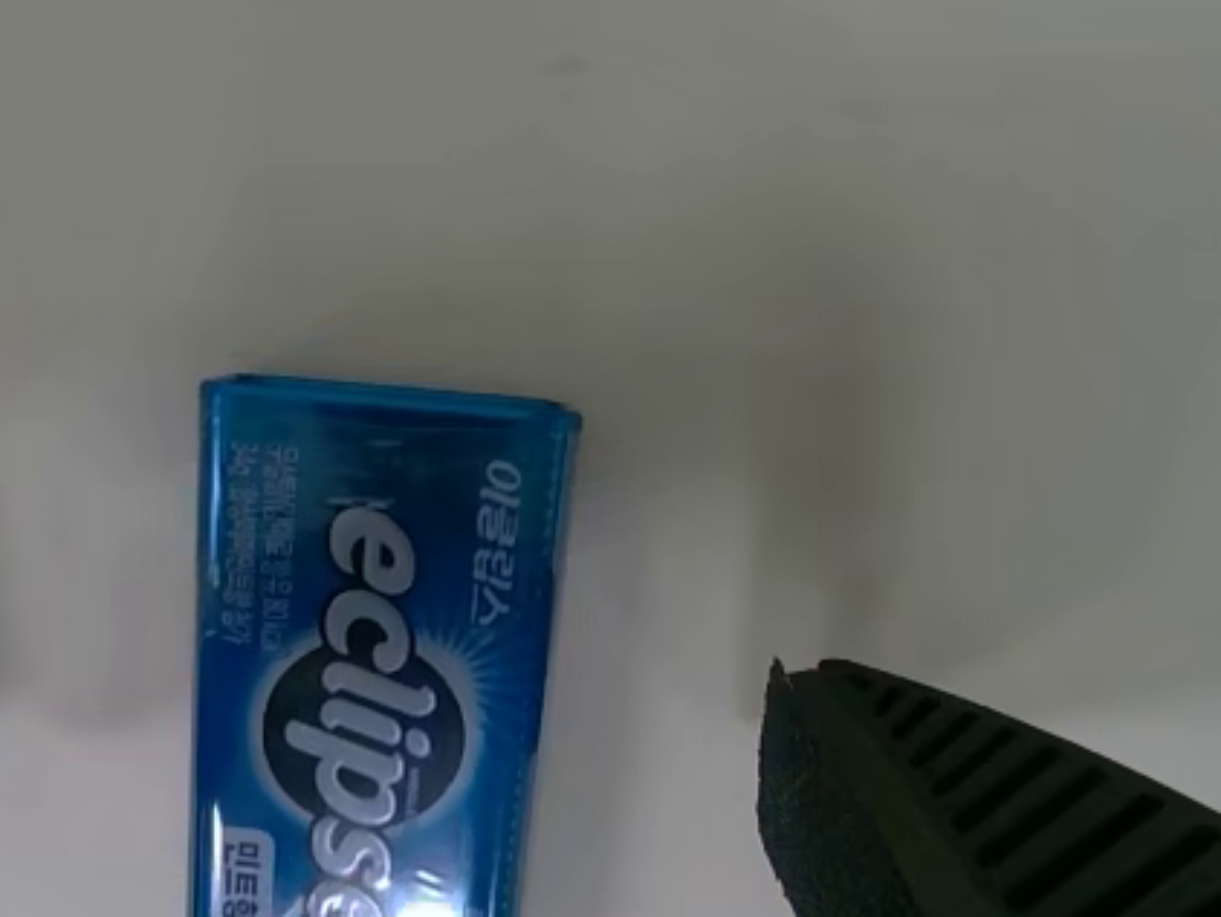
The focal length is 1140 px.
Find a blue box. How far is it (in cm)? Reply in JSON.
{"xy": [383, 525], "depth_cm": 11.5}
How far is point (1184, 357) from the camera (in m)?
0.13
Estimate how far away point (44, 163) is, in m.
0.13
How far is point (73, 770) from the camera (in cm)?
14.6
